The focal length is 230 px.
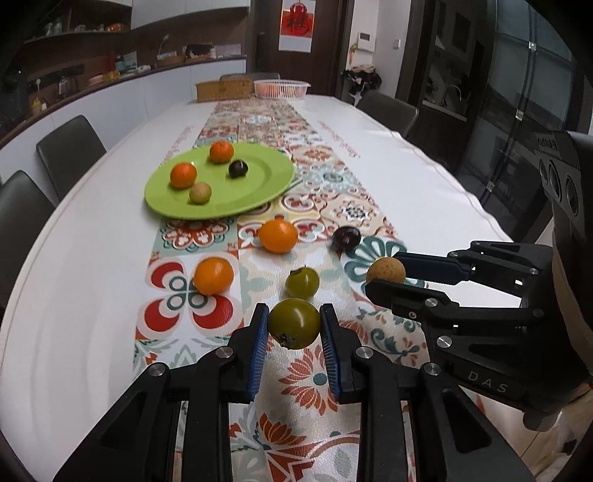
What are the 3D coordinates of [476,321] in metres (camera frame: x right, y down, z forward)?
(0.083, 0.031, 0.075)

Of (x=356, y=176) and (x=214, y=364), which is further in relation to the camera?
(x=356, y=176)

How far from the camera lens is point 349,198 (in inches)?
12.06

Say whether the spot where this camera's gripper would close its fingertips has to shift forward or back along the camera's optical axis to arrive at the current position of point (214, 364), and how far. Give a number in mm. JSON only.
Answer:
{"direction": "back", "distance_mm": 59}

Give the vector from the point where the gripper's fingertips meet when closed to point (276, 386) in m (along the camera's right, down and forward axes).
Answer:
(-0.012, 0.061, 0.011)

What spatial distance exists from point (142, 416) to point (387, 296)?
5.38 inches

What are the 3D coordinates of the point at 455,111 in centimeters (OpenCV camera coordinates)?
(210.1, -182.0, 197.4)

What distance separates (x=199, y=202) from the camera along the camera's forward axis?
258 mm

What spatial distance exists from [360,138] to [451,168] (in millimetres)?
1180

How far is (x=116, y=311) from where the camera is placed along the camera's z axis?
163mm

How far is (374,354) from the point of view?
77 millimetres

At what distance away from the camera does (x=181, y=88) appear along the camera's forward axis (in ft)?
4.50

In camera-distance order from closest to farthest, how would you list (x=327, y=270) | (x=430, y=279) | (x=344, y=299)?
(x=430, y=279)
(x=344, y=299)
(x=327, y=270)

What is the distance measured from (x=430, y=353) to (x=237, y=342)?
85mm

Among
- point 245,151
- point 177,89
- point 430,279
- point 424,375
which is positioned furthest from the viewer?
point 177,89

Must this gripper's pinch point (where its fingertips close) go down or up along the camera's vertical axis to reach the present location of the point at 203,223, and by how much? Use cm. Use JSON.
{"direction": "up", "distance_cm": 6.8}

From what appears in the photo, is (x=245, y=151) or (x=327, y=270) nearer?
(x=327, y=270)

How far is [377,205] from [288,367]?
0.805 ft

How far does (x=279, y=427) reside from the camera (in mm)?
120

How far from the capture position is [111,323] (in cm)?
15.3

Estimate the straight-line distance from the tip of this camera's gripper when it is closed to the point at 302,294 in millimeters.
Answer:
51

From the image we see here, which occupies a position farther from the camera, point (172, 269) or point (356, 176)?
point (356, 176)

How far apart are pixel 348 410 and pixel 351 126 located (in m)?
0.69

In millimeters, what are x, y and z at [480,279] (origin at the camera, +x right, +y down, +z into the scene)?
(128, 19, 117)

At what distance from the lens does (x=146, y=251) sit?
0.706 ft

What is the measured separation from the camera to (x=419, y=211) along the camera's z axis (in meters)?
0.31

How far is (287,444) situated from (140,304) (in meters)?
0.17
